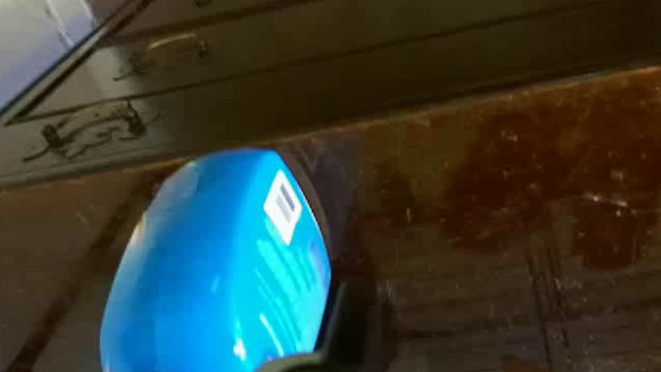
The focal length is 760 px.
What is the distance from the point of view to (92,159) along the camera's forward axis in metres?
0.496

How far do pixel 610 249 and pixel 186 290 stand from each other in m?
0.250

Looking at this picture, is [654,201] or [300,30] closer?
[654,201]

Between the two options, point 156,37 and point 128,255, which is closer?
point 128,255

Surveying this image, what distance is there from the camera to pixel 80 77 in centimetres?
69.5

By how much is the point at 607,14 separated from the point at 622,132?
10.8cm

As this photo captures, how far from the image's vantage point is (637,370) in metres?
0.493

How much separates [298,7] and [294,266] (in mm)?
352

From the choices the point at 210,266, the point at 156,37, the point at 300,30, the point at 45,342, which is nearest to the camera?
the point at 210,266

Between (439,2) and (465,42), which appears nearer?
(465,42)

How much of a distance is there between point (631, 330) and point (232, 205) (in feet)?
0.897

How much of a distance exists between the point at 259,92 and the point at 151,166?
10.4 centimetres

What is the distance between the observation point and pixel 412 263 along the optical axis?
473 millimetres

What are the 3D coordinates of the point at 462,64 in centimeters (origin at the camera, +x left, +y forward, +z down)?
(-8.3, 46.9, -7.6)

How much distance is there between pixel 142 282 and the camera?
360 mm

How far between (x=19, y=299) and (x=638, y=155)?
0.413 m

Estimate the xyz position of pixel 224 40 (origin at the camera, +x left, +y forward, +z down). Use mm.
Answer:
(88, 671, -124)

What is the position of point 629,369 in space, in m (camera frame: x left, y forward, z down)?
(-0.205, 0.493, 0.126)

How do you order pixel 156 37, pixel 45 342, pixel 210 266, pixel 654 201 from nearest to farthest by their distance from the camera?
pixel 210 266
pixel 654 201
pixel 45 342
pixel 156 37

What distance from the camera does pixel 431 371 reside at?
0.527 m

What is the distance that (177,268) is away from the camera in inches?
14.07

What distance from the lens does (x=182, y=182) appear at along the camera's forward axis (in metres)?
0.419

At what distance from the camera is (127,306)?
0.356 m
